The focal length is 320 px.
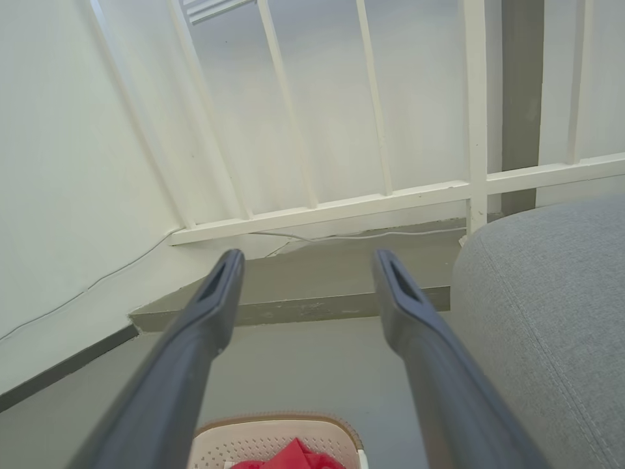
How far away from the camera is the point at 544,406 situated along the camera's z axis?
24.9cm

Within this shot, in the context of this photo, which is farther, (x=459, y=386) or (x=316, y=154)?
(x=316, y=154)

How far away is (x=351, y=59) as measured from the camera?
31.71 inches

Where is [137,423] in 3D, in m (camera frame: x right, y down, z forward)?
(-0.031, 0.034, 0.054)

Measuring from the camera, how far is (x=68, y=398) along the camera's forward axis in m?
0.781

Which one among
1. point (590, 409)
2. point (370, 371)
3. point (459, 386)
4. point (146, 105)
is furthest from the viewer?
point (146, 105)

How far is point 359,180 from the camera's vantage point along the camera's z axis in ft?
3.080

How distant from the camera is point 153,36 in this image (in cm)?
80.4

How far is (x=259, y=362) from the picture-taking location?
29.48 inches

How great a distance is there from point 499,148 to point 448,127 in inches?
7.82

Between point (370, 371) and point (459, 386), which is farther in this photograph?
point (370, 371)

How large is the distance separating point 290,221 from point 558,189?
0.744 metres

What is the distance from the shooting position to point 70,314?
2.756 feet

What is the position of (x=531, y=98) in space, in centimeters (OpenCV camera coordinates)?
(55.9, -34.8, 82.2)

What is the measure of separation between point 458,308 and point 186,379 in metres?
0.464

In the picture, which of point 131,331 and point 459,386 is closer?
point 459,386

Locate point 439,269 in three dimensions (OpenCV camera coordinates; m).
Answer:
(0.310, 0.086, 0.790)

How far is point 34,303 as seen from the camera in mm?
783

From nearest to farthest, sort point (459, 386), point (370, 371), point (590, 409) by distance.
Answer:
point (459, 386), point (590, 409), point (370, 371)

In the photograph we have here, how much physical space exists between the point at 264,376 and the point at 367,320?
277 millimetres

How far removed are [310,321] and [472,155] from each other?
552mm

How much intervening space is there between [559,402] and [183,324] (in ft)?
0.951

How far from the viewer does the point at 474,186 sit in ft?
2.467
